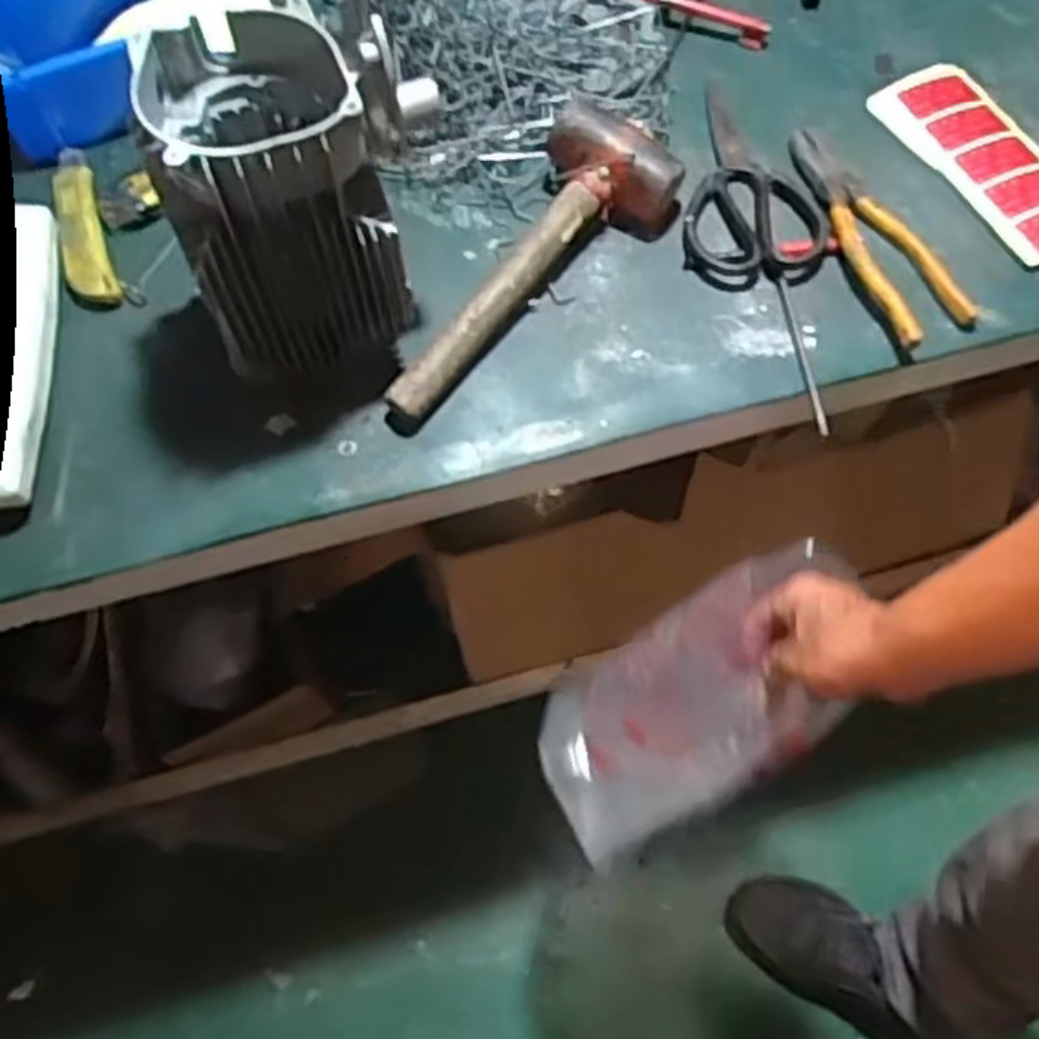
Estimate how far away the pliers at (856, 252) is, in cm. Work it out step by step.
Edges: (793, 132), (923, 336)
Real span across the line of sight ≈ 17.3 cm
Apparent span = √((923 − 793)² + (336 − 132)²) = 242 px
Focal length ≈ 990 px
Depth = focal length × real span ÷ apparent span = 990 × 17.3 ÷ 242 = 70.8 cm
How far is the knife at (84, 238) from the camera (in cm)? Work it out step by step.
Edges: (62, 151), (105, 308)
Real span across the line of sight ≈ 12.0 cm
Apparent span = √((105 − 62)² + (308 − 151)²) = 163 px
Depth = focal length × real span ÷ apparent span = 990 × 12.0 ÷ 163 = 72.9 cm
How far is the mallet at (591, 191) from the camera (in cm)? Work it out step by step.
Edges: (605, 109), (405, 433)
Real span across the line of sight ≈ 26.4 cm
Apparent span = √((605 − 405)² + (433 − 109)²) = 381 px
Depth = focal length × real span ÷ apparent span = 990 × 26.4 ÷ 381 = 68.6 cm
